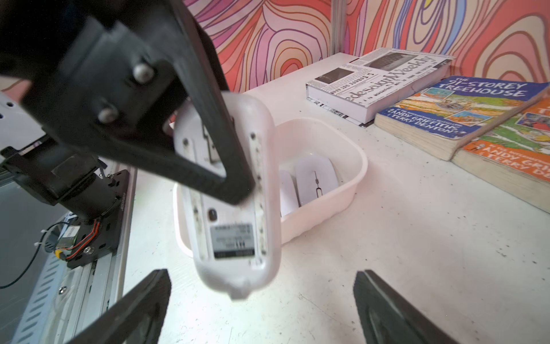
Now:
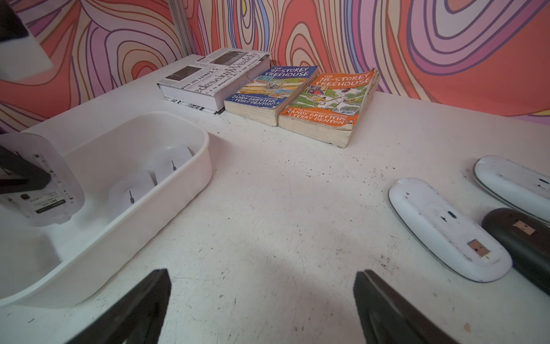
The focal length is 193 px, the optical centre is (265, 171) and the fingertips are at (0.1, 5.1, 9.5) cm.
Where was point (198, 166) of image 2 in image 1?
[348, 191]
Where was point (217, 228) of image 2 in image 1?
[351, 265]
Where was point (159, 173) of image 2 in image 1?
[301, 180]
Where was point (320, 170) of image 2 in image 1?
[529, 255]
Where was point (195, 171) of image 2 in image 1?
[343, 196]
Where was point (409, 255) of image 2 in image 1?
out of view
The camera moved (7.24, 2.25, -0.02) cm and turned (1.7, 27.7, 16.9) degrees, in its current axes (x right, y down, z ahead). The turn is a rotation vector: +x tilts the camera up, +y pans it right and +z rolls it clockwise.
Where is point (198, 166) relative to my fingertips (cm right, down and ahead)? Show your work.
Same point in image 1: (348, 191)
Lens distortion: small
With the camera's turn undone = (348, 191) rotated by (-1.7, -27.7, -16.9) degrees = (254, 185)
Parallax in x = 254 - 198 = 56 px
Pixels from centre = 254 - 265 = -11 px
Depth = (focal length × move right - pixels from centre × move ahead) / parallax = (193 × 7.24 - (-11) × (-0.02)) / 56 = (1397.32 - 0.22) / 56 = 1397.1 / 56 = 24.9 cm
Right of the camera = (x - centre x) × depth / focal length = (198 - 265) × 24.9 / 193 = -8.6 cm
Down from the camera = (y - centre y) × depth / focal length = (166 - 171) × 24.9 / 193 = -0.6 cm
From the fingertips = (right, down, depth) - fingertips = (-8.6, -0.6, 24.9) - (0.1, 5.1, 9.5) = (-8.7, -5.7, 15.4) cm
Between the fingers? no
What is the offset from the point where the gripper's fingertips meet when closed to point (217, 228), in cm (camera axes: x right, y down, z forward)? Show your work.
Same point in image 1: (351, 265)
Lens distortion: small
With the camera's turn undone = (351, 265) rotated by (-1.7, -27.7, -16.9) degrees = (276, 248)
Parallax in x = 276 - 217 = 59 px
Pixels from centre = 276 - 265 = 11 px
Depth = (focal length × move right - pixels from centre × move ahead) / parallax = (193 × 7.24 - 11 × (-0.02)) / 59 = (1397.32 - (-0.22)) / 59 = 1397.54 / 59 = 23.7 cm
Right of the camera ≈ -5.9 cm
Down from the camera ≈ 6.6 cm
From the fingertips = (right, down, depth) - fingertips = (-5.9, 6.6, 23.7) - (0.1, 5.1, 9.5) = (-6.0, 1.5, 14.2) cm
Between the fingers? no
